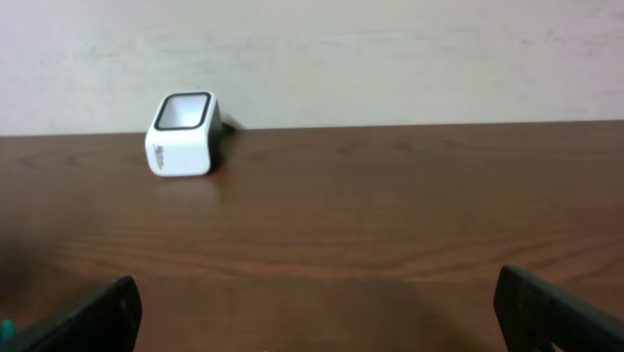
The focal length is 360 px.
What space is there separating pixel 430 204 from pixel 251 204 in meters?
0.21

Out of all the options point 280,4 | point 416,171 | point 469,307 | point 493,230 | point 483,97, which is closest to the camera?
point 469,307

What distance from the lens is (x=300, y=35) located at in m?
0.54

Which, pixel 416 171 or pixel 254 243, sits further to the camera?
pixel 416 171

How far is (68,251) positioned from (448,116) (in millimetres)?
562

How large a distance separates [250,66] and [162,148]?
0.639 feet

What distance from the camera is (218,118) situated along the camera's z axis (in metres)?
0.55

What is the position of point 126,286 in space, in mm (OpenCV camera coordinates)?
(-47, 28, 89)

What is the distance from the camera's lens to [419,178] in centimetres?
45.4

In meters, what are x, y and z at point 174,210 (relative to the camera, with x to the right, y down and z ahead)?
(-0.168, 0.042, 0.430)

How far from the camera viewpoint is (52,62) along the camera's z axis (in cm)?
59.0

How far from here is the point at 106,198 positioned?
18.25 inches

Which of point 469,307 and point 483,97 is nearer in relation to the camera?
point 469,307

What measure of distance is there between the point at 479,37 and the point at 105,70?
0.60 m

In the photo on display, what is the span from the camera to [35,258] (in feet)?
1.22

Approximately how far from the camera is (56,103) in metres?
0.63

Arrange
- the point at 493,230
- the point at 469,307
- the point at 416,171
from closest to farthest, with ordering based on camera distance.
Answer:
1. the point at 469,307
2. the point at 493,230
3. the point at 416,171

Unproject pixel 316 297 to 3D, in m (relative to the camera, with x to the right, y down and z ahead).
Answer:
(0.004, 0.105, 0.304)

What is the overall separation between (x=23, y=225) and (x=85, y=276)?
0.501ft

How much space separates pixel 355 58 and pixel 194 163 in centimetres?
28.9

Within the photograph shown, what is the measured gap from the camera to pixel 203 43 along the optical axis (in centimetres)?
55.5

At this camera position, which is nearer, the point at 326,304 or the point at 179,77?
the point at 326,304

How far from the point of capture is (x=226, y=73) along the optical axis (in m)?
0.58
